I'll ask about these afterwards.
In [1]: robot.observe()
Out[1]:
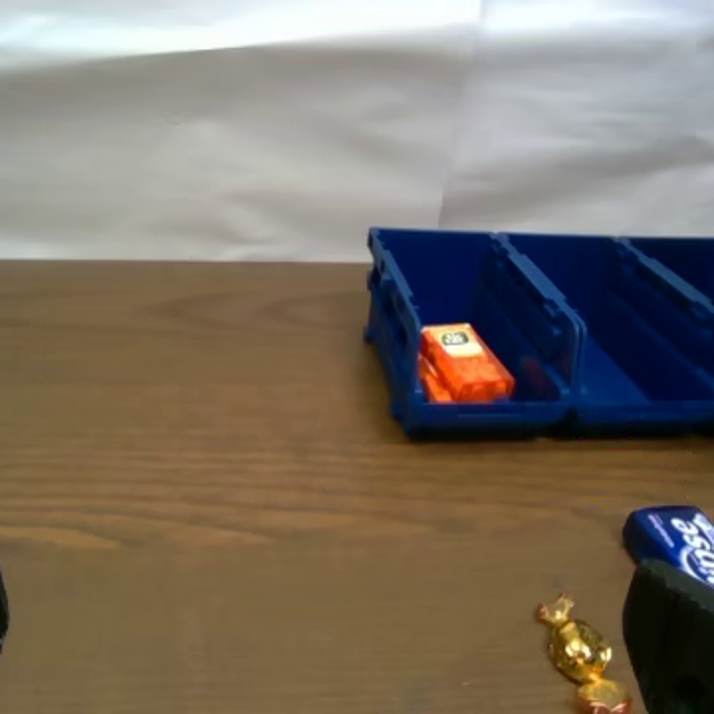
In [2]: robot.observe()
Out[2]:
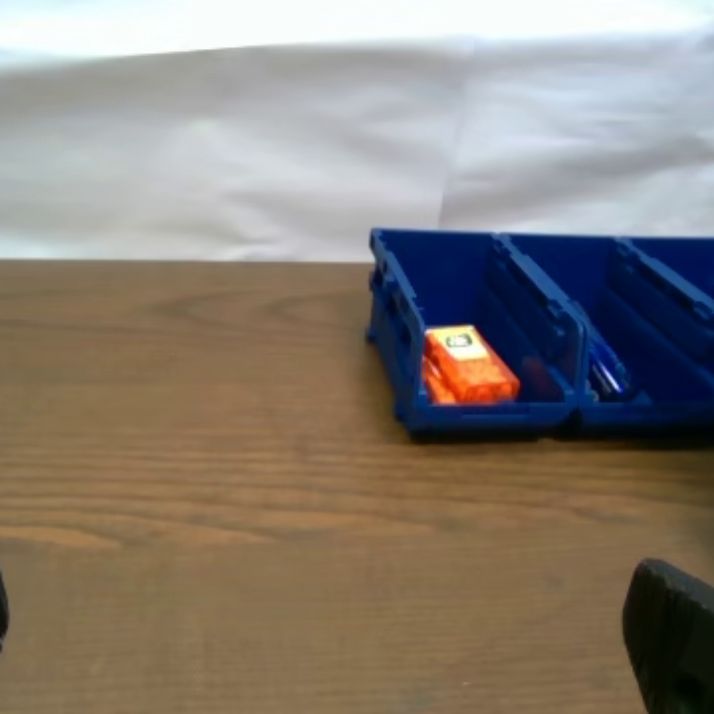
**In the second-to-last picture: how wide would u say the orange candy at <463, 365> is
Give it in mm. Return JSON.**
{"estimate_mm": 51}

